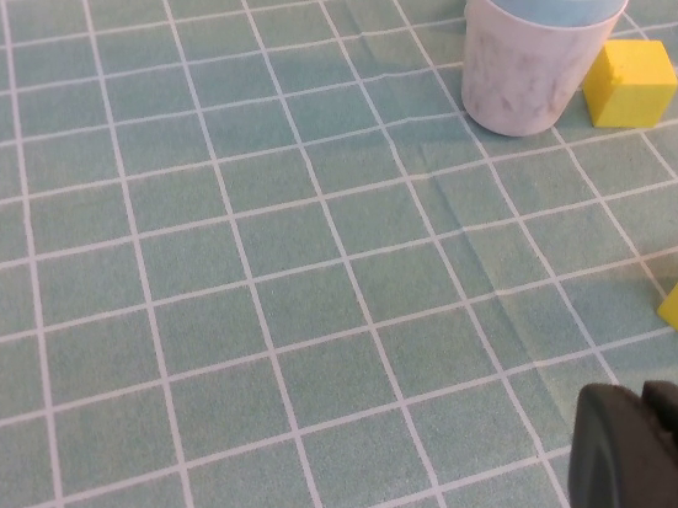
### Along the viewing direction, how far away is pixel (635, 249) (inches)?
15.0 in

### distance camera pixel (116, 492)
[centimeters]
29.9 cm

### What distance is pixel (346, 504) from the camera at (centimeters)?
30.0 cm

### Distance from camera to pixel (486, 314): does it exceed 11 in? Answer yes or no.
Yes

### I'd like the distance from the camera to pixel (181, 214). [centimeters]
37.9 cm

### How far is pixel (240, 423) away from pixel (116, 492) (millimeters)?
54 mm

